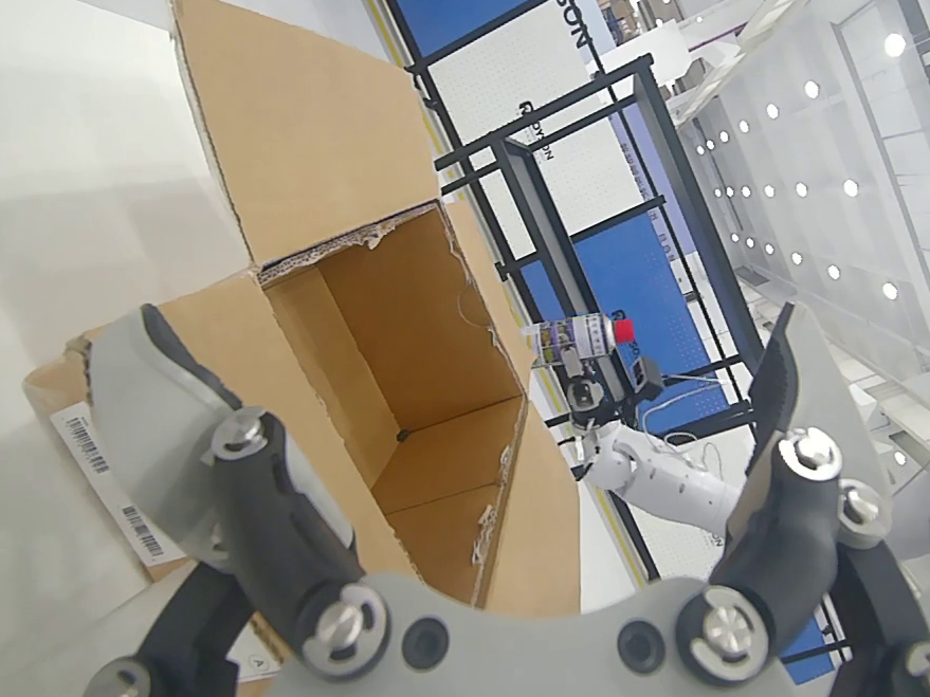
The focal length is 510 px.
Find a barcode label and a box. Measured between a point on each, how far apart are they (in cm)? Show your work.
Barcode label: pixel (74, 427), depth ~ 24.9 cm
Box: pixel (366, 323), depth ~ 54.7 cm
Offset in the image plane ~ 6.6 cm
Depth offset = 54.7 - 24.9 = 29.8 cm
Distance = sqrt(offset in the image plane**2 + depth offset**2) = sqrt(6.6**2 + 29.8**2) = 30.5 cm
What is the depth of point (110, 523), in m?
0.266
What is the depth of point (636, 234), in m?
3.180
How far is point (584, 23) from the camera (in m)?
3.027
